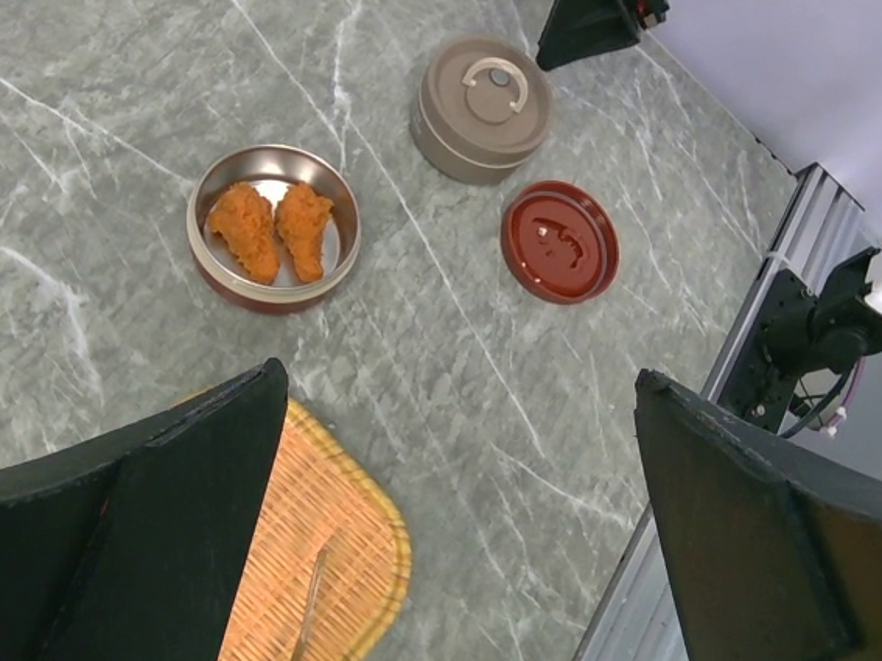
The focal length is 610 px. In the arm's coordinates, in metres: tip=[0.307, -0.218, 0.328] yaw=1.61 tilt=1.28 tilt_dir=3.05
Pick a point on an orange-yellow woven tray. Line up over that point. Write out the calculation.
Orange-yellow woven tray: pixel (321, 495)
Going straight down, the gripper lands at: (302, 485)
Offset right in the picture ≈ 0.013 m
Offset up in the picture ≈ -0.007 m
Picture right, in the arm's axes = (cos(yaw), sin(yaw)) = (cos(1.61), sin(1.61)) = (-0.039, 0.999)
Picture up, in the arm's axes = (-sin(yaw), cos(yaw)) = (-0.999, -0.039)
Move = offset right · picture right + offset up · picture up = 0.013 · (-0.039, 0.999) + (-0.007) · (-0.999, -0.039) = (0.006, 0.013) m
Goal = tip + move = (0.307, -0.218) + (0.006, 0.013) = (0.313, -0.205) m
Distance to move = √(0.006² + 0.013²) = 0.014 m
Lined up already (within 0.02 m)? 0.014 < 0.02, so yes
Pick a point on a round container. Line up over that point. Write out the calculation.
Round container: pixel (479, 118)
Going straight down, the gripper lands at: (302, 485)
Offset right in the picture ≈ 0.101 m
Offset up in the picture ≈ 0.291 m
Picture right, in the arm's axes = (cos(yaw), sin(yaw)) = (cos(1.61), sin(1.61)) = (-0.039, 0.999)
Picture up, in the arm's axes = (-sin(yaw), cos(yaw)) = (-0.999, -0.039)
Move = offset right · picture right + offset up · picture up = 0.101 · (-0.039, 0.999) + 0.291 · (-0.999, -0.039) = (-0.295, 0.090) m
Goal = tip + move = (0.307, -0.218) + (-0.295, 0.090) = (0.012, -0.128) m
Distance to move = √((-0.295)² + 0.090²) = 0.308 m
Lined up already (within 0.02 m)? 0.308 ≥ 0.02, so no
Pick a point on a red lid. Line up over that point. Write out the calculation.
Red lid: pixel (559, 238)
Going straight down, the gripper lands at: (302, 485)
Offset right in the picture ≈ 0.206 m
Offset up in the picture ≈ 0.231 m
Picture right, in the arm's axes = (cos(yaw), sin(yaw)) = (cos(1.61), sin(1.61)) = (-0.039, 0.999)
Picture up, in the arm's axes = (-sin(yaw), cos(yaw)) = (-0.999, -0.039)
Move = offset right · picture right + offset up · picture up = 0.206 · (-0.039, 0.999) + 0.231 · (-0.999, -0.039) = (-0.239, 0.197) m
Goal = tip + move = (0.307, -0.218) + (-0.239, 0.197) = (0.068, -0.021) m
Distance to move = √((-0.239)² + 0.197²) = 0.310 m
Lined up already (within 0.02 m)? 0.310 ≥ 0.02, so no
